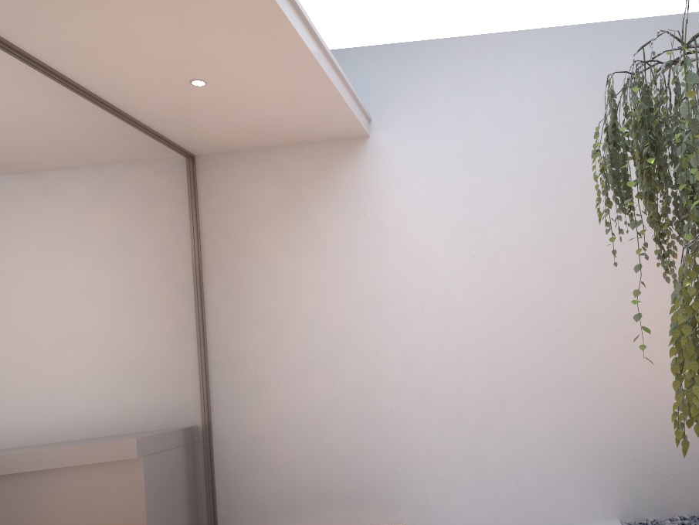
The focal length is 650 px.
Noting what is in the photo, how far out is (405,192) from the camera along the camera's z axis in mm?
4272

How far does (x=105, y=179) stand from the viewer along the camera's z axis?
3.71 metres

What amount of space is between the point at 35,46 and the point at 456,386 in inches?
104

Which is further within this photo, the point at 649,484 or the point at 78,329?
the point at 649,484

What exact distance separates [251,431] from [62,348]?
140cm

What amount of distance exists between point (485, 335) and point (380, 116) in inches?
62.2

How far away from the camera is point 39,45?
10.6ft

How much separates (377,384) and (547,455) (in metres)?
1.16

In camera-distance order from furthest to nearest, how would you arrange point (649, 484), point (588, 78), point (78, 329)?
point (588, 78), point (649, 484), point (78, 329)

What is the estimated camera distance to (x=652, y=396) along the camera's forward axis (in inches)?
145

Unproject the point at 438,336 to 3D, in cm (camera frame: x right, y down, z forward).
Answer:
(54, 46, 408)

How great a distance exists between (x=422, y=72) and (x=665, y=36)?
1613 millimetres

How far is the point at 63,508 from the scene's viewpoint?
309cm

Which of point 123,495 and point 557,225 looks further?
point 557,225

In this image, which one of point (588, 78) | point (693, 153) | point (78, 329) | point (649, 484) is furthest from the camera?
point (588, 78)

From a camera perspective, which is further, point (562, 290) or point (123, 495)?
point (562, 290)

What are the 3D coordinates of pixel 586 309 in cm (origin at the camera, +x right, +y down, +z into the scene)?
(145, 29, 387)

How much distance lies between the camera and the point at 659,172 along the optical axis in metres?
1.82

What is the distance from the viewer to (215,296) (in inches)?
176

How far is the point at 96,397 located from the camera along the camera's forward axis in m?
3.39

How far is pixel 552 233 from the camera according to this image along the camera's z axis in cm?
399

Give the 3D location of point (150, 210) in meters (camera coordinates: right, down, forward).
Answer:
(-1.05, -0.28, 4.07)

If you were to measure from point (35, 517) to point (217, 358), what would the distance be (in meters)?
1.58
